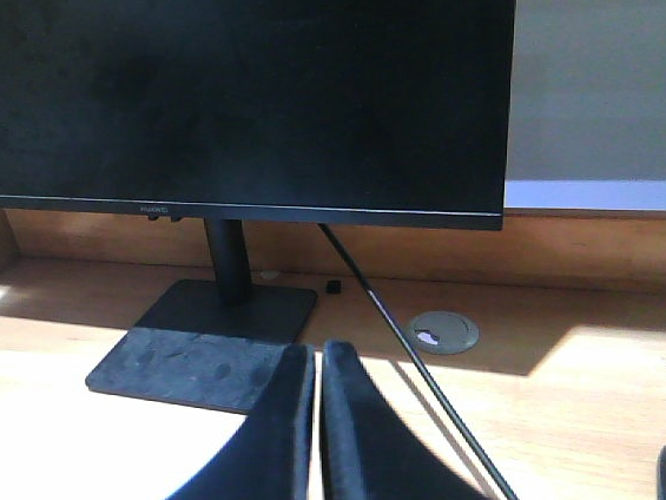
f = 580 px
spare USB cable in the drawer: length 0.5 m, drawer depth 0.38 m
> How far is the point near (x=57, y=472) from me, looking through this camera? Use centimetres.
The point near (x=57, y=472) appears at a camera distance of 43.6 cm.
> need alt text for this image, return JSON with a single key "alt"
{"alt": "A black monitor on a stand on a sunlit wooden desk, with dark gripper fingers at the bottom of the view"}
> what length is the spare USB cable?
The spare USB cable is 0.5 m long.
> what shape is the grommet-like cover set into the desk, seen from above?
Round
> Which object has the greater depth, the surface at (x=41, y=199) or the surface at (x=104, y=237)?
Checking the surface at (x=41, y=199) against the surface at (x=104, y=237), the farther from the camera turns out to be the surface at (x=104, y=237).
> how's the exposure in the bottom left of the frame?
Blown out by bright light
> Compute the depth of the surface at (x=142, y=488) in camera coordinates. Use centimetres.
From the look of it, the surface at (x=142, y=488) is 41.5 cm from the camera.
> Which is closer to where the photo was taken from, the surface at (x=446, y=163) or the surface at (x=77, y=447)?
Between the surface at (x=446, y=163) and the surface at (x=77, y=447), the one that comes first in depth is the surface at (x=446, y=163).
